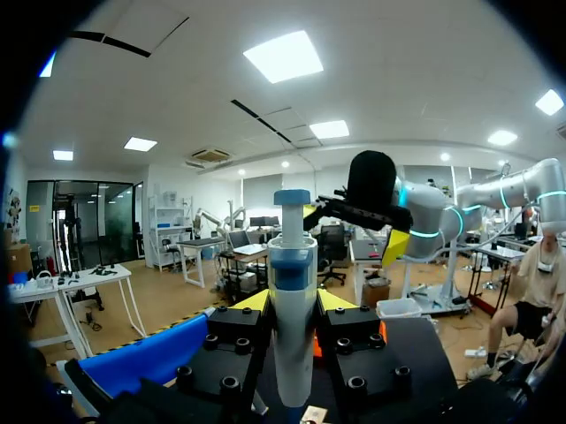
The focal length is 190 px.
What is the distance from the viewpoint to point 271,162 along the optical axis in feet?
14.779

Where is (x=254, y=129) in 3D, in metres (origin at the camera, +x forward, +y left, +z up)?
(2.848, 0.629, 1.538)

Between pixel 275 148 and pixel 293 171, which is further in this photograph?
pixel 293 171

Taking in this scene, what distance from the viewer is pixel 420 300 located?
172.5 centimetres

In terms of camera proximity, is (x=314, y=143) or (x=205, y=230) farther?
(x=205, y=230)

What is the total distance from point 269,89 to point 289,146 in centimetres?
200.2

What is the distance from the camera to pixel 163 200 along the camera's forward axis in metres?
3.900

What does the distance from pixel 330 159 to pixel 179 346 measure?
4.719 metres

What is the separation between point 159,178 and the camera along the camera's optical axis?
153.07 inches

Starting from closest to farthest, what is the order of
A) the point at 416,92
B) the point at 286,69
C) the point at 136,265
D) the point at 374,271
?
the point at 286,69, the point at 416,92, the point at 374,271, the point at 136,265

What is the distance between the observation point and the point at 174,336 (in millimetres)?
187

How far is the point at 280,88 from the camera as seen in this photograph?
176.8 centimetres

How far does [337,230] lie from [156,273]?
3.900m

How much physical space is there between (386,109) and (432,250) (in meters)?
2.589

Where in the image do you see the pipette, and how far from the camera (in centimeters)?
(293, 317), 8.8 centimeters

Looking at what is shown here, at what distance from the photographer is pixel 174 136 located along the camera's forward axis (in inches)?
101.94

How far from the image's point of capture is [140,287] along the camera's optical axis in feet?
7.836

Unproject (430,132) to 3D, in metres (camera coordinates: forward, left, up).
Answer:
(2.416, -2.492, 1.585)
